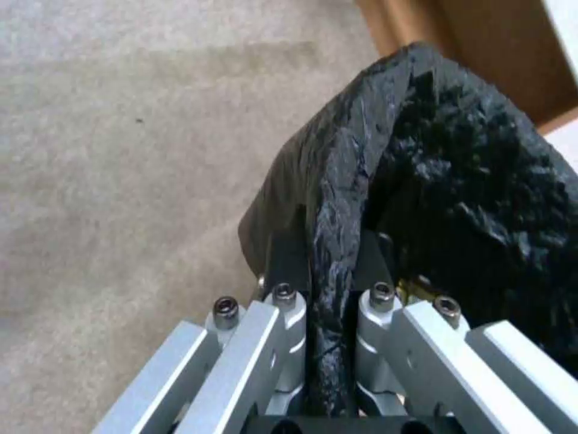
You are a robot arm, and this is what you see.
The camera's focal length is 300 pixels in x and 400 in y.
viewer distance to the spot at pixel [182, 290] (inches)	12.9
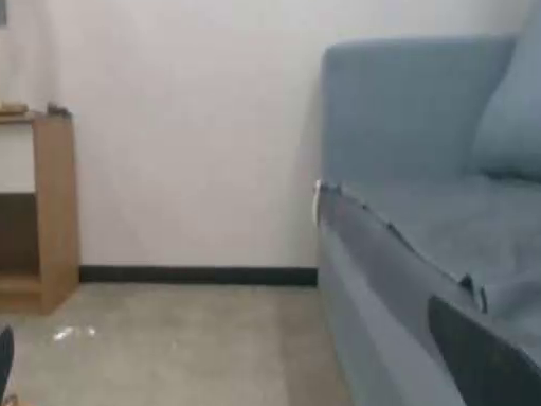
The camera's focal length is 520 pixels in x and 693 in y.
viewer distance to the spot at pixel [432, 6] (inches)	67.7
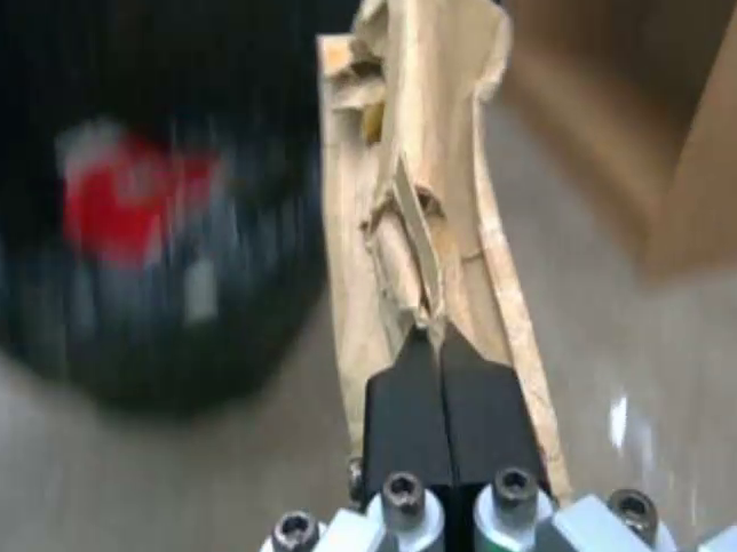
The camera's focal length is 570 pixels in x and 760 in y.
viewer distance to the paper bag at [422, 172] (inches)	5.8
